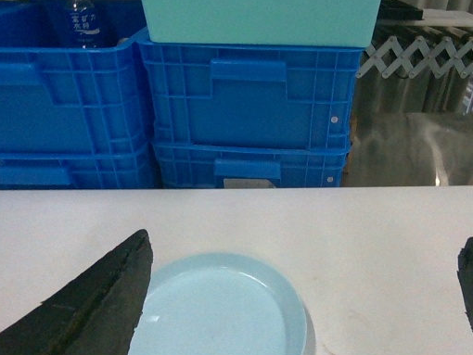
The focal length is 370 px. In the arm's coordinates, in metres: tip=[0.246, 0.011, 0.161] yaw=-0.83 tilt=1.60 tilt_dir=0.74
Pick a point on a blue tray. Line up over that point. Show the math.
Blue tray: pixel (220, 314)
Going straight down, the gripper lands: below the picture
Gap right in the picture ~ -0.059 m
Gap up in the picture ~ 0.174 m
Picture right, in the arm's axes = (cos(yaw), sin(yaw)) = (cos(-0.83), sin(-0.83)) = (0.675, -0.738)
Picture up, in the arm's axes = (-sin(yaw), cos(yaw)) = (0.738, 0.675)
Move = gap right * picture right + gap up * picture up = -0.059 * (0.675, -0.738) + 0.174 * (0.738, 0.675) = (0.089, 0.161) m
Target = tip + move = (0.246, 0.011) + (0.089, 0.161) = (0.335, 0.172) m
Distance to move = sqrt(0.089**2 + 0.161**2) = 0.184 m
Lined up before the move (within 0.02 m)? 0.184 >= 0.02, so no
